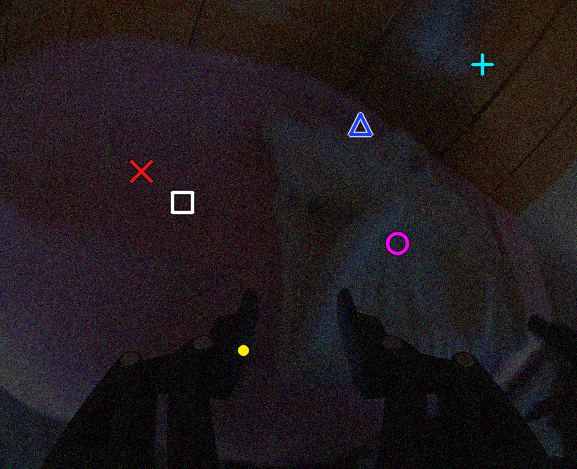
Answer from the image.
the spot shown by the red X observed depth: 7.5in.
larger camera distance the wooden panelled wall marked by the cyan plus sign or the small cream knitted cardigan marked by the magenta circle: The wooden panelled wall.
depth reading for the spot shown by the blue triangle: 18.7in.
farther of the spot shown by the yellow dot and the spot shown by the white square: The spot shown by the white square.
